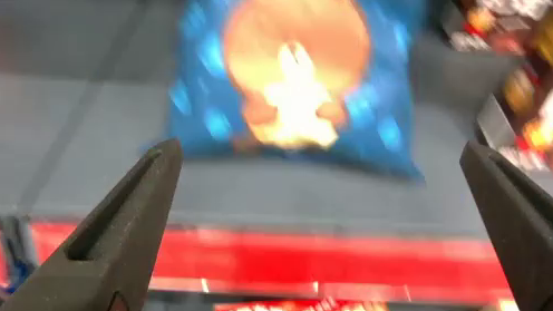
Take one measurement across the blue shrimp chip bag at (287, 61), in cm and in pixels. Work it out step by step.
Actual size ≈ 14.2 cm
Opposite edges: (179, 54), (407, 69)
Apparent size = √((407 - 179)² + (69 - 54)²) = 228 px
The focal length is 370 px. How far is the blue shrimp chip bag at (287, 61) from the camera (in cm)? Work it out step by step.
Depth = focal length × actual size / apparent size = 370 × 14.2 / 228 = 23.0 cm
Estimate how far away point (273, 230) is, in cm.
23.5
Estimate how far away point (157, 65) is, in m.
0.331
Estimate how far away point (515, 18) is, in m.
0.385
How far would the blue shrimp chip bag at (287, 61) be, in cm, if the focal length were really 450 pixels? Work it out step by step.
Depth = focal length × actual size / apparent size = 450 × 14.2 / 228 = 28.0 cm
